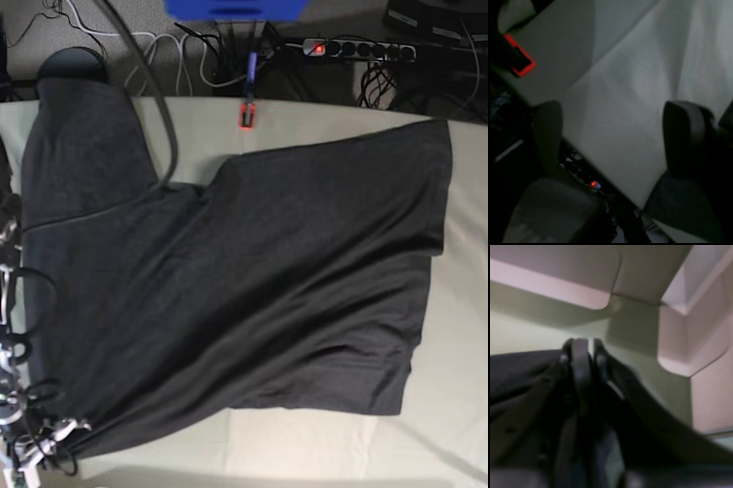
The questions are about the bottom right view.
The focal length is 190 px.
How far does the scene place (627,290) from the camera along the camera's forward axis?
0.398 metres

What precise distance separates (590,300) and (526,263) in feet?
0.490

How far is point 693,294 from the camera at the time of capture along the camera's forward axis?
16.64 inches

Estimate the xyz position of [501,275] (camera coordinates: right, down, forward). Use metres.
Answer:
(-0.229, -0.189, 0.358)

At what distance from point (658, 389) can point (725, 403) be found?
103 mm

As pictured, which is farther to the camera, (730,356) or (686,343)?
(686,343)

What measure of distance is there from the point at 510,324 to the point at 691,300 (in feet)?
1.244

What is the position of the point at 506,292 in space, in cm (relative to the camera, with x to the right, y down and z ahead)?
(-21.2, -15.0, 34.8)

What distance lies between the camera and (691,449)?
0.053 metres

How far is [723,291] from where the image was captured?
12.97 inches

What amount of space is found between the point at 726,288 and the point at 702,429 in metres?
0.228

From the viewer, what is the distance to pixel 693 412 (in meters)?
0.321

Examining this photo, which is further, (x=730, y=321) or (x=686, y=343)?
(x=686, y=343)

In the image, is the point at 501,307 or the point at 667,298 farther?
the point at 667,298

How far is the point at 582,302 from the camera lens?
0.386 metres

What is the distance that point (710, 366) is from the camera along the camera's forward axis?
309 millimetres

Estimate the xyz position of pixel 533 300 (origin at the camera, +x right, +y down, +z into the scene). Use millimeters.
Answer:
(-157, -132, 356)

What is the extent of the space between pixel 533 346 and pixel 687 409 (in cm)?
28.5

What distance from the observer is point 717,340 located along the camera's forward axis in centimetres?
31.0

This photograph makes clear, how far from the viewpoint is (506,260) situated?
35.5cm

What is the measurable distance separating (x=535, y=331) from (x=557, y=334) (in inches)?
1.55
